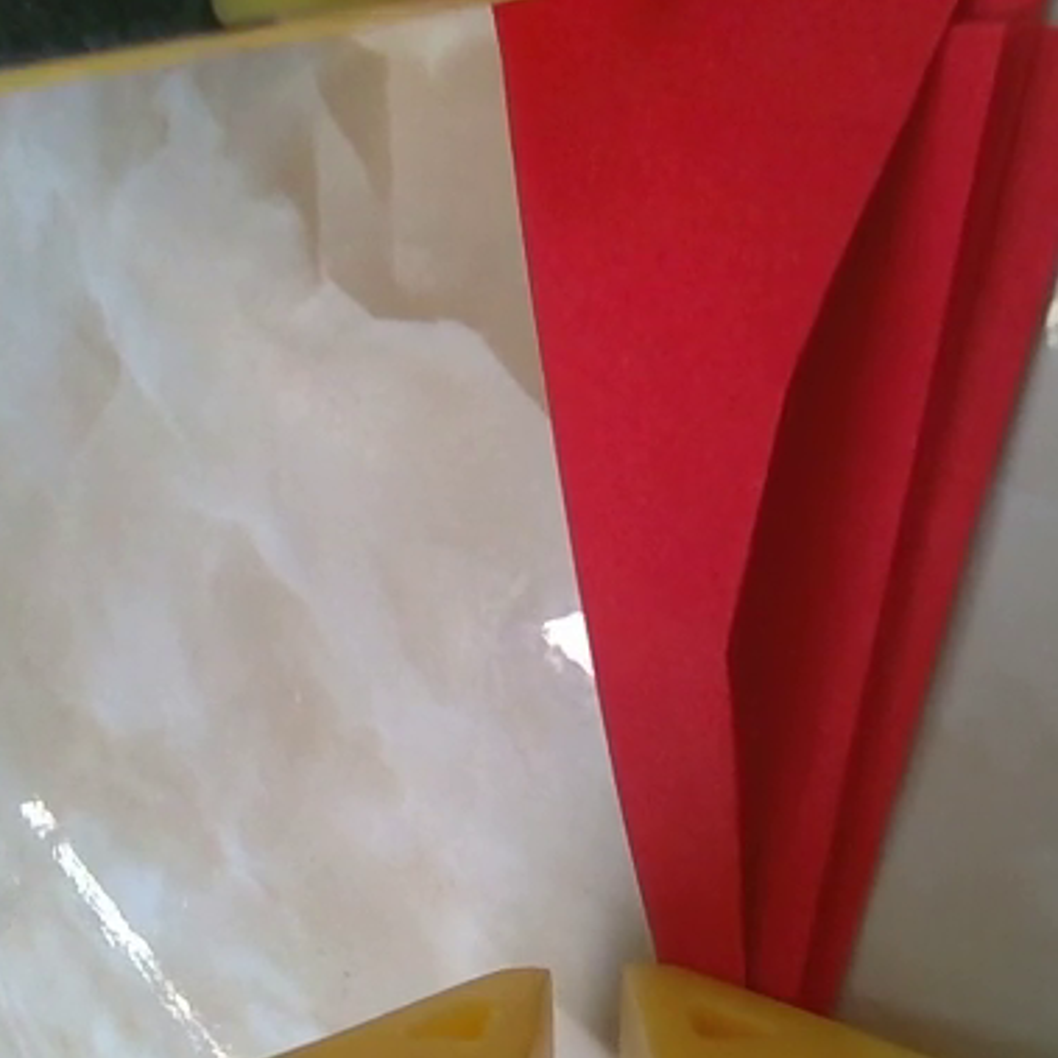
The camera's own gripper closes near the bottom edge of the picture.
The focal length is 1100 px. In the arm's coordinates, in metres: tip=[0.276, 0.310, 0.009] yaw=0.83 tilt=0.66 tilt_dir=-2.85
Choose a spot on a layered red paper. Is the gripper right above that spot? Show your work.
Layered red paper: pixel (802, 149)
Spot straight below the gripper: (606, 1014)
Error right in the image: about 0.019 m
Error up in the image: about 0.068 m
Image right, in the arm's axes = (cos(yaw), sin(yaw)) = (cos(0.83), sin(0.83)) = (0.675, 0.738)
Image up, in the arm's axes = (-sin(yaw), cos(yaw)) = (-0.738, 0.675)
Move = error right * image right + error up * image up = 0.019 * (0.675, 0.738) + 0.068 * (-0.738, 0.675) = (-0.037, 0.060) m
Target = tip + move = (0.276, 0.310) + (-0.037, 0.060) = (0.239, 0.370) m
Length of the move = sqrt((-0.037)^2 + 0.060^2) = 0.070 m
Lined up (within 0.02 m)? 0.070 >= 0.02, so no
